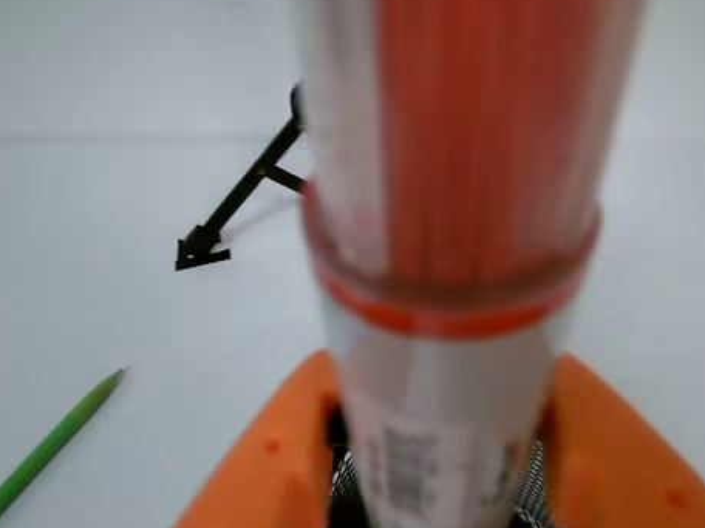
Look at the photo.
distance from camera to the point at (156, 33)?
About 0.378 m.
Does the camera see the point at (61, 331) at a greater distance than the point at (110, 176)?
No.
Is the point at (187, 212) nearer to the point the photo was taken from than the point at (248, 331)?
No.
